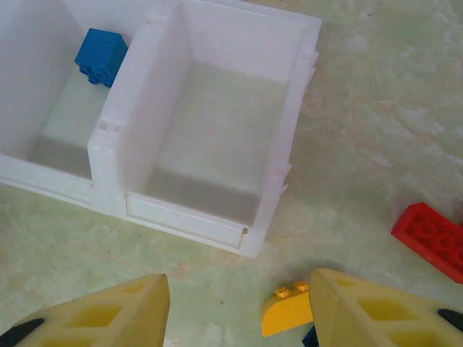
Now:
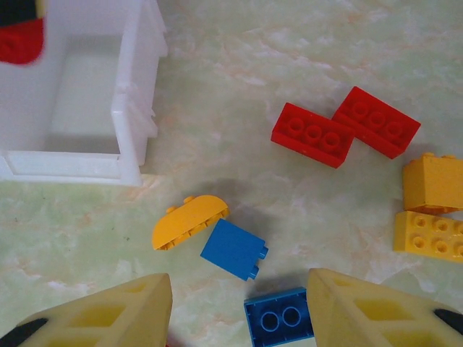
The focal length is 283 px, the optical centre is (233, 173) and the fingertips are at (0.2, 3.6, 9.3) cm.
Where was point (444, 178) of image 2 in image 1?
out of view
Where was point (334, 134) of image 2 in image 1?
out of view
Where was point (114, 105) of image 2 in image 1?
[268, 188]
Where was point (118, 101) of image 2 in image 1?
[273, 185]
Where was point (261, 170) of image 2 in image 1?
[373, 262]
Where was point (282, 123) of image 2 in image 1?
[412, 223]
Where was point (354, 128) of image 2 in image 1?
out of view
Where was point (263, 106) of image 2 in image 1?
[385, 191]
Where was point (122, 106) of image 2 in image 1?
[276, 192]
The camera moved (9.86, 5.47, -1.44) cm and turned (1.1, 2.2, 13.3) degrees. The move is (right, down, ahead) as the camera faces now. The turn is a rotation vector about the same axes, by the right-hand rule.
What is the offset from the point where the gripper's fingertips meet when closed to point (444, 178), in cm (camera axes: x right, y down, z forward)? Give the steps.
In image 1: out of view, so can't triangulate
Depth ≈ 21.3 cm
Right of the camera ≈ 16.2 cm
Down from the camera ≈ 0.3 cm
Offset = (right, down, depth) − fingertips = (16.2, 0.3, 21.3) − (0.2, 3.6, 9.3) = (16.0, -3.3, 12.0) cm
Between the fingers? no
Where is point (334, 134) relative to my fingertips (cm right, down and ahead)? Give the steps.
In image 1: out of view, so can't triangulate
Depth ≈ 23.6 cm
Right of the camera = (x − centre x) × depth / focal length = (334 − 233) × 23.6 / 283 = 8.4 cm
Down from the camera = (y − centre y) × depth / focal length = (134 − 173) × 23.6 / 283 = -3.3 cm
Offset = (right, down, depth) − fingertips = (8.4, -3.3, 23.6) − (0.2, 3.6, 9.3) = (8.2, -6.9, 14.3) cm
Between the fingers? no
